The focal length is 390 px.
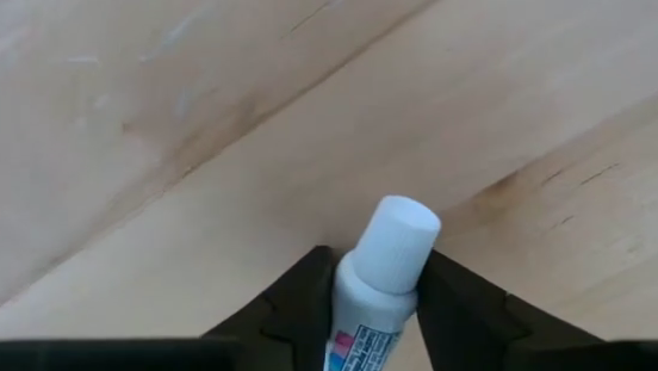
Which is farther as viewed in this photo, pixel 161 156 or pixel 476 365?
pixel 161 156

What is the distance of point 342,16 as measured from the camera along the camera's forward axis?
8.6 centimetres

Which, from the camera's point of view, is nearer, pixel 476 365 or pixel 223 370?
pixel 223 370

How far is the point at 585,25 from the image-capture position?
8.6cm

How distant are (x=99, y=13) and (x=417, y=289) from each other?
9.7 centimetres

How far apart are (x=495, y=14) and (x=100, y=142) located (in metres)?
0.099

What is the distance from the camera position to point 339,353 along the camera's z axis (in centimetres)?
9.7

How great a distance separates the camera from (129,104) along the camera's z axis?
0.308 ft

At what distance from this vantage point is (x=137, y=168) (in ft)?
0.330

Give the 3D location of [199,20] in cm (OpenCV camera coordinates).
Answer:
(-2.9, -3.6, 8.7)

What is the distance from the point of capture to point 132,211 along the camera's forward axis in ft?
0.345

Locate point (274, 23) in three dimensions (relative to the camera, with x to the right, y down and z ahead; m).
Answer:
(-0.012, -0.036, 0.087)

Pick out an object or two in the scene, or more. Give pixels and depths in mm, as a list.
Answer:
- small white toothpaste tube [373, 294]: 90 mm
- white cap [393, 239]: 87 mm

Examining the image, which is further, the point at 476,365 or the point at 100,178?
the point at 100,178

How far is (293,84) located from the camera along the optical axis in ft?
0.302

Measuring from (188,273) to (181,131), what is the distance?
43 millimetres

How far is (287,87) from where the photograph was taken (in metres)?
0.092

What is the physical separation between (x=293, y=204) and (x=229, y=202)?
17 millimetres
